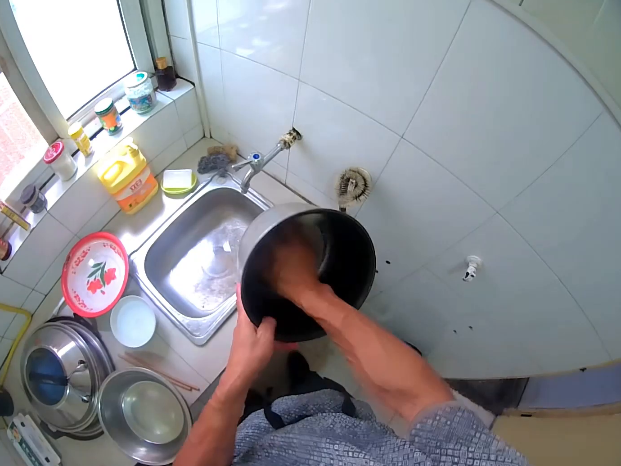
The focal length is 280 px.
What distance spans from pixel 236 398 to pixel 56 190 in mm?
709

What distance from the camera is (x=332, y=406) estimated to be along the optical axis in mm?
484

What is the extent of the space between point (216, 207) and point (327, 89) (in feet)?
2.027

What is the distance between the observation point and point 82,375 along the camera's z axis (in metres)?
0.451

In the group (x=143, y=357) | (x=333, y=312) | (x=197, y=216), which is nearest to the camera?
(x=333, y=312)

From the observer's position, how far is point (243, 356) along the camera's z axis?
366 mm

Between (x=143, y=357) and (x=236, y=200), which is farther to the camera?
(x=236, y=200)

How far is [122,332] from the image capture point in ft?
1.817

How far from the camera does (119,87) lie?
0.563 metres

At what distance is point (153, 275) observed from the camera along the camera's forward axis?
73.5 cm

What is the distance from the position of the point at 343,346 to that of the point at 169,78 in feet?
2.877

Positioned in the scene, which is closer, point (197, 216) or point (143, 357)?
point (143, 357)

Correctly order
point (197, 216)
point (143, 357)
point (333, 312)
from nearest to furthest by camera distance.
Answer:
point (333, 312), point (143, 357), point (197, 216)

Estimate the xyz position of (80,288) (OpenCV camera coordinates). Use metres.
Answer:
(-0.691, 0.166, 0.610)

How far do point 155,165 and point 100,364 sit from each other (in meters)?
0.658

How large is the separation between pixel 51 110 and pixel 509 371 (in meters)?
1.768

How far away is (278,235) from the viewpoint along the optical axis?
1.459ft

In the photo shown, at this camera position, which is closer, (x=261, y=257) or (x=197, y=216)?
(x=261, y=257)

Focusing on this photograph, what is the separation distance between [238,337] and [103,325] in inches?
20.98

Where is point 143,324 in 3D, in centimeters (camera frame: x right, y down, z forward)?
(-42.6, 23.5, 59.0)

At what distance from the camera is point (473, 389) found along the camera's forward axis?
1357 millimetres

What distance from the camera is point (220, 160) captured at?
845 mm

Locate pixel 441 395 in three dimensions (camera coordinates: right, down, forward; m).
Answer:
(0.175, 0.209, 0.287)
